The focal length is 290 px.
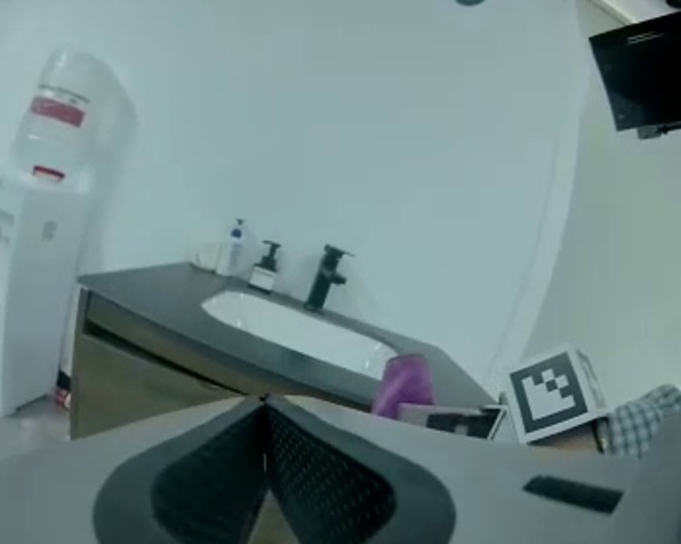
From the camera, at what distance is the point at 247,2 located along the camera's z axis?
76.3 centimetres

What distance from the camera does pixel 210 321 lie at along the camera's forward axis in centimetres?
45.0

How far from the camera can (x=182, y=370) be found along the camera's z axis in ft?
1.33

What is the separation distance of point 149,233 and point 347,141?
694 mm

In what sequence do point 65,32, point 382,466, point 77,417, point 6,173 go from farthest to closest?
1. point 65,32
2. point 6,173
3. point 77,417
4. point 382,466

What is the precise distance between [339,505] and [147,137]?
108.2cm

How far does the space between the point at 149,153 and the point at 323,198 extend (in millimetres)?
602

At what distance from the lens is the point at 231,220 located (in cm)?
83.7

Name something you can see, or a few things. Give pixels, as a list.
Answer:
- water dispenser (42, 237)

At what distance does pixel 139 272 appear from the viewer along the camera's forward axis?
0.53 m

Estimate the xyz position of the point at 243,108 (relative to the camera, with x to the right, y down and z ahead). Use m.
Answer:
(-0.279, -0.512, 0.805)

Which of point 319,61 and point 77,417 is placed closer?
point 77,417

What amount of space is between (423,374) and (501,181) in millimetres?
785

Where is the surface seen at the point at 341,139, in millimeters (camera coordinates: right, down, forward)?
(16, -387, 840)

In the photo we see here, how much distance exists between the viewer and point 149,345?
0.39m

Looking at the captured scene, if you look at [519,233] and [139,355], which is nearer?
[139,355]

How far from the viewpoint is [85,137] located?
0.68 m

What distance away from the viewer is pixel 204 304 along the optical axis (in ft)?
1.77
